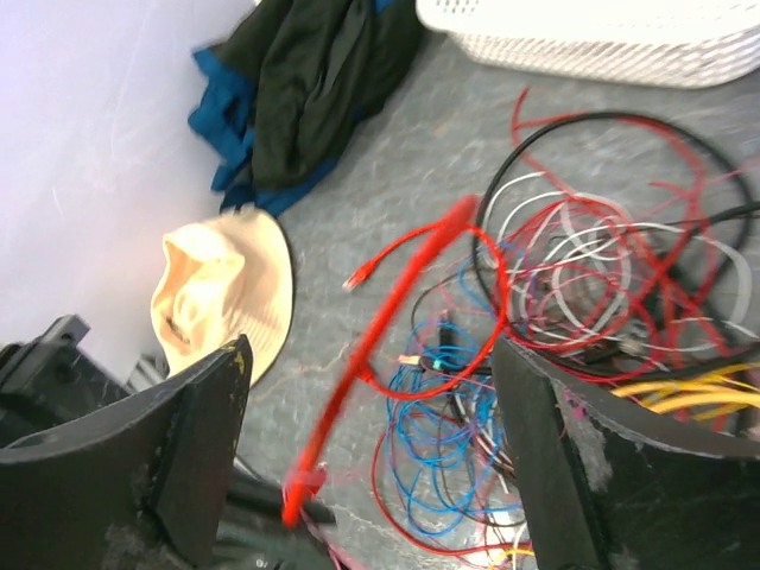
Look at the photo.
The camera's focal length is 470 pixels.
If the white perforated plastic basket @ (653, 42) had to be moved to sit on the centre marker, should it go right or left?
Left
Does the left half of the photo contain more or less of the white perforated plastic basket @ (653, 42) than the right half?
Less
Suppose a robot drags the beige hat a little to the left. Relative to the image, is that toward the centre or away from the centre?
Away from the centre
